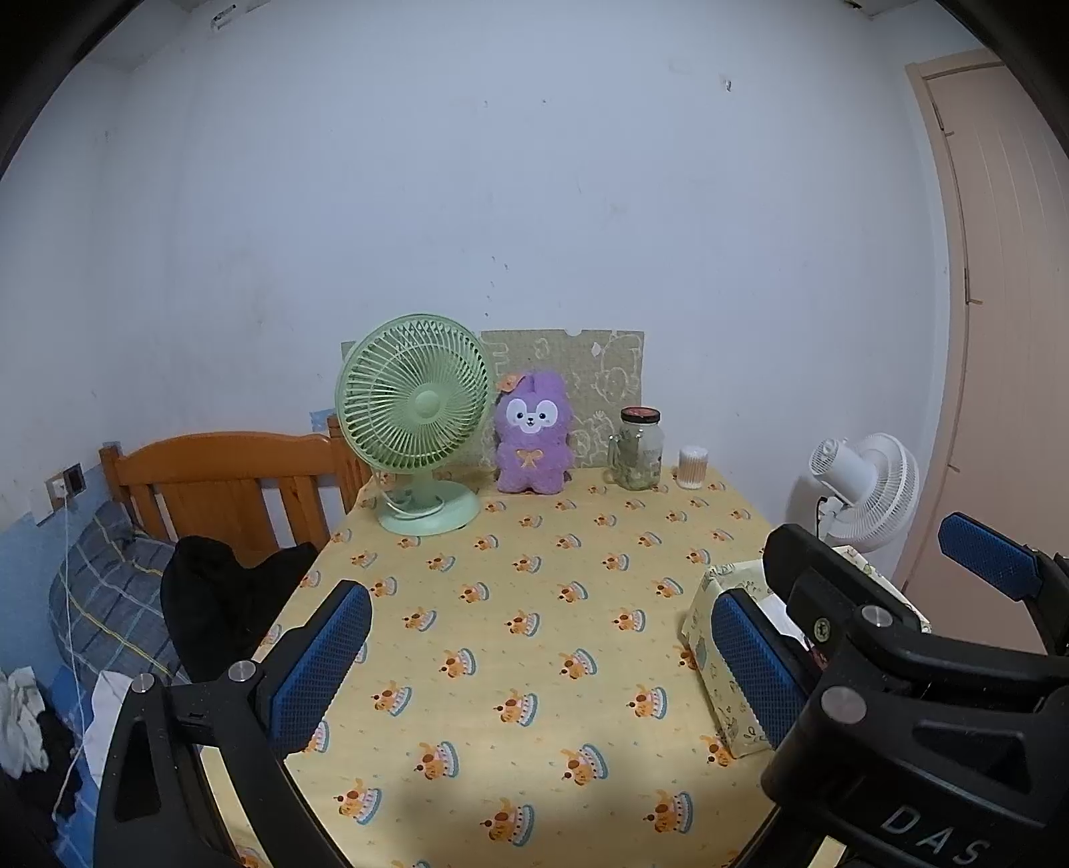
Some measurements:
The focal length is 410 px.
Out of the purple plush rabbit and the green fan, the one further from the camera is the purple plush rabbit.
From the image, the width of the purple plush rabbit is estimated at 13.0 cm.
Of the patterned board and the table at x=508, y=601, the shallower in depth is the table.
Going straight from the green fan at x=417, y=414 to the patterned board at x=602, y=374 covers 41.4 cm.
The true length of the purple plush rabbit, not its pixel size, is 22.2 cm.
